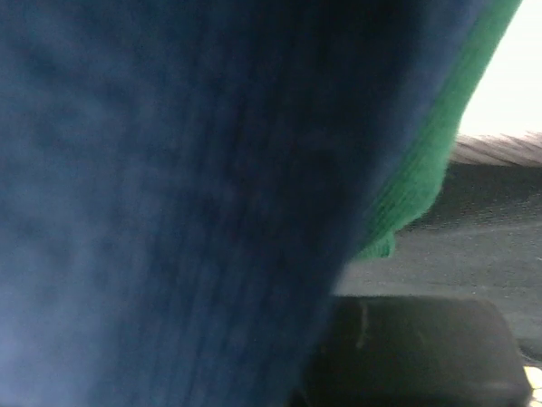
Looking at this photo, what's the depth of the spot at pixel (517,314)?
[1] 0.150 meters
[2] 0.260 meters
1
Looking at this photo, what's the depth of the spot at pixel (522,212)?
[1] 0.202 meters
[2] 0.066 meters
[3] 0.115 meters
3
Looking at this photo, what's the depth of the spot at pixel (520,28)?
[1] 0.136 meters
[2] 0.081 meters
2
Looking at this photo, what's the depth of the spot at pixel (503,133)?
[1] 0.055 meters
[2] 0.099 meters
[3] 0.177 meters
2
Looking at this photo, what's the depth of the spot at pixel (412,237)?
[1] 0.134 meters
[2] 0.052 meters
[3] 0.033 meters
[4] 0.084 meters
1
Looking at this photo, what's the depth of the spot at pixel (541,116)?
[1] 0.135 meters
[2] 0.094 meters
2
